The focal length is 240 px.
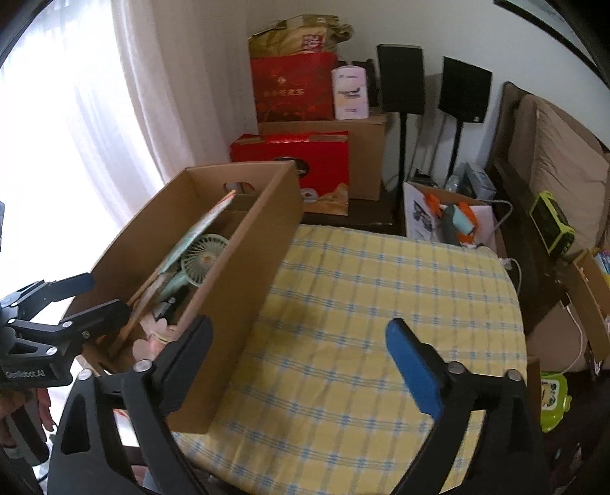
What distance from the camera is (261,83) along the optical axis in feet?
1.711

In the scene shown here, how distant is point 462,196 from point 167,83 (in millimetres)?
834

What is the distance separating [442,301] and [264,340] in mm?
241

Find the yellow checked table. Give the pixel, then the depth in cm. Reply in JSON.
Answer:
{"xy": [381, 305], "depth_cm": 28.4}

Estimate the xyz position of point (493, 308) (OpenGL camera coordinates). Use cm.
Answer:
(28.1, -8.2, -24.4)

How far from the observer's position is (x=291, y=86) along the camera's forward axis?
51.4 centimetres

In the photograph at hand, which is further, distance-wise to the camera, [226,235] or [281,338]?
[226,235]

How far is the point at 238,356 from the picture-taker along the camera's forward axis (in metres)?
0.251

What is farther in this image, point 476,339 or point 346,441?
point 476,339

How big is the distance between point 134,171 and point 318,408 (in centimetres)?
50.6

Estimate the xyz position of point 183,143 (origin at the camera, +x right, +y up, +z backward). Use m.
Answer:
(-0.216, 0.203, -0.366)

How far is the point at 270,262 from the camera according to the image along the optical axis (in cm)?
30.9

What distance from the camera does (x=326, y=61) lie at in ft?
1.488

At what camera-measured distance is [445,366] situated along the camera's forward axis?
0.063 metres

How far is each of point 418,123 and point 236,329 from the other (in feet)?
3.238

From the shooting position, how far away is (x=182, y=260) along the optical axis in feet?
1.005

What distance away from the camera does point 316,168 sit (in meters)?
0.584
